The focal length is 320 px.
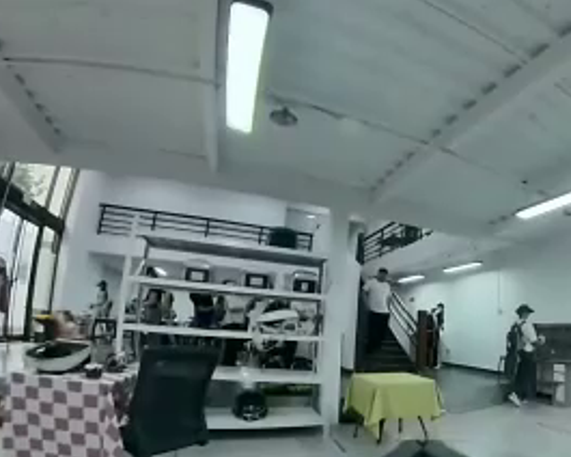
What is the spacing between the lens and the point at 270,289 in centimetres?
333.0

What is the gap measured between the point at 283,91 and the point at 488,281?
4850mm

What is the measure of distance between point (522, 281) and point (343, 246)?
10.844ft

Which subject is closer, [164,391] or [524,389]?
[164,391]

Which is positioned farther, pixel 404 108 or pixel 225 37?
pixel 404 108

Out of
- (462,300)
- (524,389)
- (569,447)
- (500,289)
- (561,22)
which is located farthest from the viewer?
(462,300)

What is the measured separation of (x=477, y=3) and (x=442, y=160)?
1.831 metres

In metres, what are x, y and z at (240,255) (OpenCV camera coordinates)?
(-0.474, 0.275, 3.609)

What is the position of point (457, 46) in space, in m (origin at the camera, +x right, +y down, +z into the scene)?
(0.984, -1.230, 1.817)

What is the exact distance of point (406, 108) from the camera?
100.75 inches

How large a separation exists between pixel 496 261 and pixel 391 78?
14.525 ft

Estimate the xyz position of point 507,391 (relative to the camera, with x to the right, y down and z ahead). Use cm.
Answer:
(336.0, 259.4, 389.1)

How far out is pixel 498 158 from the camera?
2.785m

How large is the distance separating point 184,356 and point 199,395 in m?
0.271

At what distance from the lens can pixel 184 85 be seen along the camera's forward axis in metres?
2.854

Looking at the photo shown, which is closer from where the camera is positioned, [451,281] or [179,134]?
[179,134]

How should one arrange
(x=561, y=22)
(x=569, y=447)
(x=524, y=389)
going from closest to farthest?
(x=561, y=22) < (x=569, y=447) < (x=524, y=389)

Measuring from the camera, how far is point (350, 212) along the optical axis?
415.6 centimetres

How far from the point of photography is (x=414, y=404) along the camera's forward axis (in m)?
2.476

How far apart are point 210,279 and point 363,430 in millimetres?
2267

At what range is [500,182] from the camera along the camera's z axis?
3.179 metres

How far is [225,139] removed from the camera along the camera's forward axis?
3.593 m

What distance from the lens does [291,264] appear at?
379.9cm
